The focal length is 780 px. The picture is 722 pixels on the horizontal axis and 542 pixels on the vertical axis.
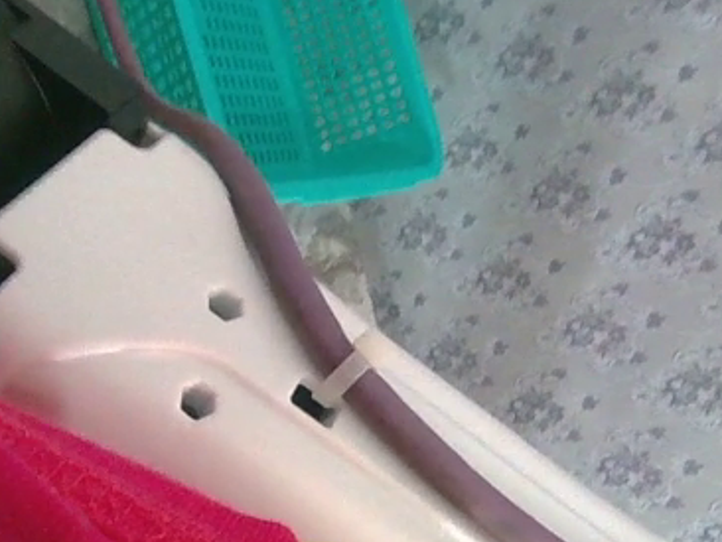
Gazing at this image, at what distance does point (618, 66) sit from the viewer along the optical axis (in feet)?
2.030

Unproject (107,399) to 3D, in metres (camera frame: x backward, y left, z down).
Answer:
(-0.111, 0.038, 0.019)

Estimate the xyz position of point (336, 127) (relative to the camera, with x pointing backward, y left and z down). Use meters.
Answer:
(-0.643, 0.022, -0.118)

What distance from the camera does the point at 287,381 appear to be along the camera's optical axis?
129mm

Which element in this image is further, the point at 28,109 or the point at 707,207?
the point at 707,207

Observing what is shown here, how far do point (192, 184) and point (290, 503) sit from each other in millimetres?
60

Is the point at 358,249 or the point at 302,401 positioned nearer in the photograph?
the point at 302,401

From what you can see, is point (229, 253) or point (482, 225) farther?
point (482, 225)

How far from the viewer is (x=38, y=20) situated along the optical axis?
0.143 metres

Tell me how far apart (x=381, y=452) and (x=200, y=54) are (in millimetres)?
324

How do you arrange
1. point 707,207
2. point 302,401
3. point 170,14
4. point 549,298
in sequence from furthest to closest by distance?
point 549,298 > point 707,207 > point 170,14 > point 302,401

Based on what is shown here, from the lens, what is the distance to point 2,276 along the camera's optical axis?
11.2cm

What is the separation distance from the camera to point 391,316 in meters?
0.741

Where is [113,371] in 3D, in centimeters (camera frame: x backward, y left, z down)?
(-11.3, 3.7, 1.5)

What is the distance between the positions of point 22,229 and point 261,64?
0.530 metres

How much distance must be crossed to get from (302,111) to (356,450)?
21.54 inches

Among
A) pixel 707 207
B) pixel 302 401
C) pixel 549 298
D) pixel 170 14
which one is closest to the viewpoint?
pixel 302 401

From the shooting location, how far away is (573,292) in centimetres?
65.0

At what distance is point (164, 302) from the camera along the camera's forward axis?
12.4 centimetres

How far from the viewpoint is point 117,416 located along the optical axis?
0.365 feet

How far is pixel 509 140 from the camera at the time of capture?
0.670 metres

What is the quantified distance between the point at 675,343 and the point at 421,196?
0.809 feet

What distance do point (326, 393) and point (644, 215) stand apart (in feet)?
1.757
